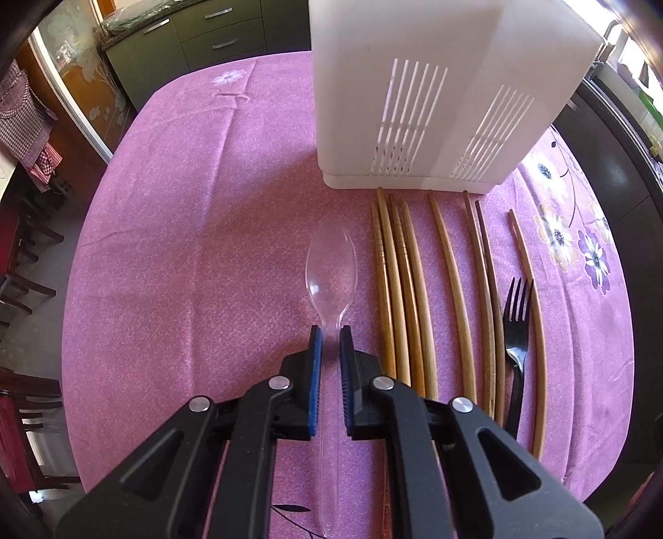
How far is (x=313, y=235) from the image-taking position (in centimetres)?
14.9

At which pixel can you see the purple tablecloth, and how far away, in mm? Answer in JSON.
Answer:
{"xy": [186, 249], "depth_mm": 146}

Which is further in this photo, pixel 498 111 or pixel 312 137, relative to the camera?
pixel 312 137

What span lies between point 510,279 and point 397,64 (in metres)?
0.15

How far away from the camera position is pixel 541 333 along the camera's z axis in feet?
0.41

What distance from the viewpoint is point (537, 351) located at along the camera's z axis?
123 mm

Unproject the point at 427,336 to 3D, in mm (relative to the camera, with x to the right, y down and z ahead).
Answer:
(53, 34, 127)

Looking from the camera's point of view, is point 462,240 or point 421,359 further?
point 462,240

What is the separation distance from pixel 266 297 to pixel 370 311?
0.06 metres

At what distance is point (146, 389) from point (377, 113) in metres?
0.20

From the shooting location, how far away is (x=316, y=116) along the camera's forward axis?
107 mm

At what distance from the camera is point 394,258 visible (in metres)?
0.14

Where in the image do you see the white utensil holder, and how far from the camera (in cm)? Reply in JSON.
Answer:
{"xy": [434, 103], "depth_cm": 8.9}

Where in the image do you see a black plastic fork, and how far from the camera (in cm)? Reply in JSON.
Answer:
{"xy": [516, 323], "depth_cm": 12.8}

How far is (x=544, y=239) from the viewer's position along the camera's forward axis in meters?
0.15

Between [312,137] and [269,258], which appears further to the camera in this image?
[312,137]

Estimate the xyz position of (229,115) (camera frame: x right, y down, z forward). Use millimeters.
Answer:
(-93, -146, 192)

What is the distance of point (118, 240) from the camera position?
0.15 meters

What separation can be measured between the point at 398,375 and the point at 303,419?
0.07m

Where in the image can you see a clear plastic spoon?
(332, 265)

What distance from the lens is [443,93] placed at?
83mm
